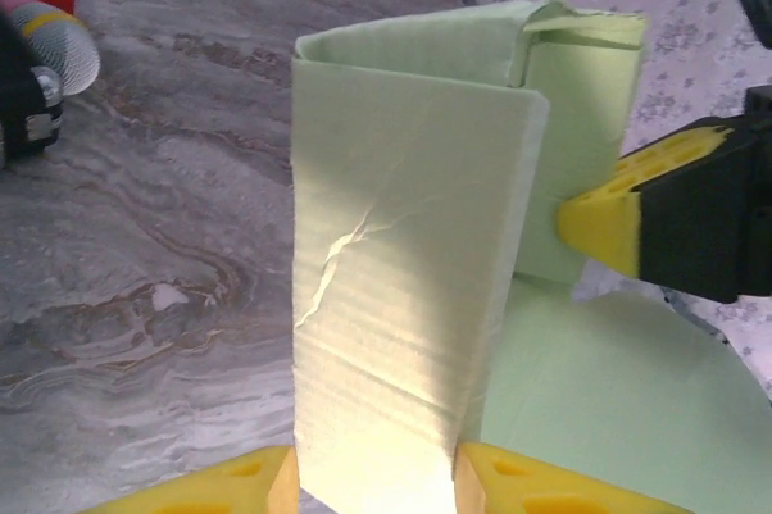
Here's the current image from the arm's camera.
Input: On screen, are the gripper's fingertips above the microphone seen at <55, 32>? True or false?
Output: false
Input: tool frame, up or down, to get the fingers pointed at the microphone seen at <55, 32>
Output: up
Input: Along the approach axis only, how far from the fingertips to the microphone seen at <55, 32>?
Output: 10.9 in
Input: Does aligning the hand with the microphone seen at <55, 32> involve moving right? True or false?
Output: false
